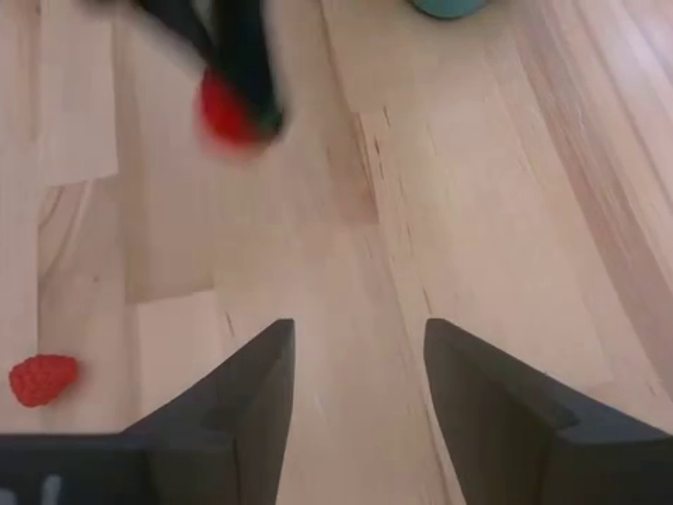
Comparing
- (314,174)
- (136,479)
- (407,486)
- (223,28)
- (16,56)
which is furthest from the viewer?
(16,56)

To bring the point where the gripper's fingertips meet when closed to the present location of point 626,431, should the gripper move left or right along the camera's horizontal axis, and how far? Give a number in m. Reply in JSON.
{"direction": "right", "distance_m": 0.030}

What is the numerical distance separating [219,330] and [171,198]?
8.0cm

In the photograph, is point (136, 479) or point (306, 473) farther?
point (306, 473)

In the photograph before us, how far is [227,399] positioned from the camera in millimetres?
66

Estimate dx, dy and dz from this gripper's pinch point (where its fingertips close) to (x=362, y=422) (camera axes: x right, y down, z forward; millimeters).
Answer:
(5, 61, 104)

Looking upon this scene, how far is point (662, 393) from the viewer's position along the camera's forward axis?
22.2 cm

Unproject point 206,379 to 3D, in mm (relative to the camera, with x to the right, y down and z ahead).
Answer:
(-21, 21, 73)

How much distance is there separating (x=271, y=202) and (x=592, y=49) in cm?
22.6

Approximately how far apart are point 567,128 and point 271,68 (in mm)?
200

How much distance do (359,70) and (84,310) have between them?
0.687 feet

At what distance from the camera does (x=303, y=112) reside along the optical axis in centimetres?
27.1

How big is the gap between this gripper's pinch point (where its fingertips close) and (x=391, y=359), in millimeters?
120

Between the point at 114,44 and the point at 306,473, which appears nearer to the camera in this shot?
the point at 306,473

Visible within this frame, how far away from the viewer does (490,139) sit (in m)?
0.268

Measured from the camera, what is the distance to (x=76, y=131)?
26.5cm

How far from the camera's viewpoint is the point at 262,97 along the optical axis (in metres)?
0.150

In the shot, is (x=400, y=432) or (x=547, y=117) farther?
(x=547, y=117)

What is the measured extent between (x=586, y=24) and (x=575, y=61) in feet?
0.106

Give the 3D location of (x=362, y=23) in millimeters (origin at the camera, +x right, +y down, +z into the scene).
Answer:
(17, -149, 296)

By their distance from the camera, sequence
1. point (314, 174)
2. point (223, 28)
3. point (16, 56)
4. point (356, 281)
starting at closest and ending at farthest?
point (223, 28) < point (356, 281) < point (314, 174) < point (16, 56)

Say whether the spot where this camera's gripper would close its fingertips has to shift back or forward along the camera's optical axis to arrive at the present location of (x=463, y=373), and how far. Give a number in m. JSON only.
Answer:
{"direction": "back", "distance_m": 0.025}

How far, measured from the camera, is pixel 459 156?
0.864 ft

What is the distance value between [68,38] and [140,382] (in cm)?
22.9

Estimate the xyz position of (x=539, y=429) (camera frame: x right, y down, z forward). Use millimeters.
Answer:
(27, 24, 62)

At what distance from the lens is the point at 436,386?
0.098 metres

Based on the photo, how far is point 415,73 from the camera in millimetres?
283
